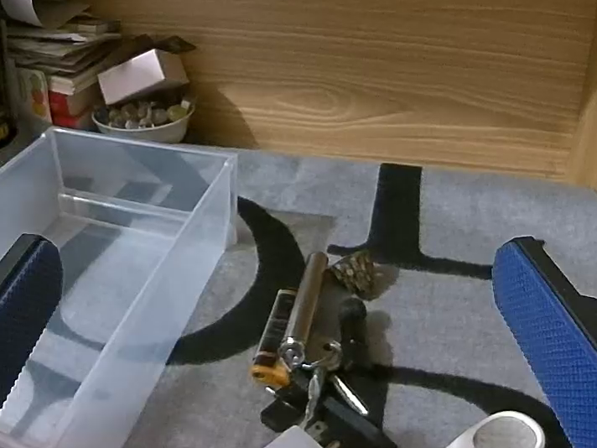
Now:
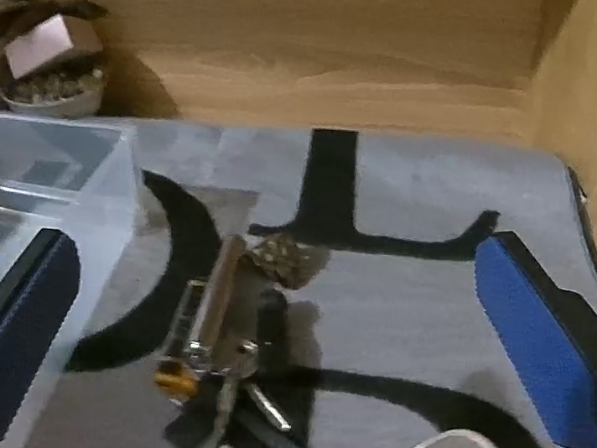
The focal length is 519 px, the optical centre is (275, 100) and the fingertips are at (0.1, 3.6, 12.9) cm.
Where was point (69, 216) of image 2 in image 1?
[174, 231]
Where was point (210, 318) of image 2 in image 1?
[302, 320]
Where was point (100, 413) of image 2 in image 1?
[202, 399]
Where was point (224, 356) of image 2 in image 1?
[312, 352]
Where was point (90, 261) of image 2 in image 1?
[188, 271]
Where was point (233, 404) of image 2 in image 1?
[320, 392]
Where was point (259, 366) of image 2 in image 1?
[344, 360]
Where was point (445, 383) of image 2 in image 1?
[498, 381]
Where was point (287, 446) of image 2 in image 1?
[366, 427]
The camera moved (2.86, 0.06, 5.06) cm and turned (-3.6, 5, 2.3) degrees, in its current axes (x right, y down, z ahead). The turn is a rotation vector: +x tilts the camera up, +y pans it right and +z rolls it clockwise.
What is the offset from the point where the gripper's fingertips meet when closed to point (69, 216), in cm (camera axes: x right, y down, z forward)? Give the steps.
In image 1: (174, 231)
Lens distortion: too large to triangulate
Depth ≈ 23.7 cm
Right of the camera ≈ -10.2 cm
Down from the camera ≈ 5.7 cm
From the fingertips = (right, down, depth) - fingertips = (-10.2, 5.7, 23.7) - (0.1, 3.6, 12.9) = (-10.3, 2.1, 10.8) cm
Between the fingers? no
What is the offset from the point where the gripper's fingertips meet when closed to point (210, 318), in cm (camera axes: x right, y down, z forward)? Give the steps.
In image 1: (302, 320)
Lens distortion: too large to triangulate
Depth ≈ 24.9 cm
Right of the camera ≈ -3.3 cm
Down from the camera ≈ 11.2 cm
From the fingertips = (right, down, depth) - fingertips = (-3.3, 11.2, 24.9) - (0.1, 3.6, 12.9) = (-3.4, 7.6, 12.0) cm
Between the fingers? no
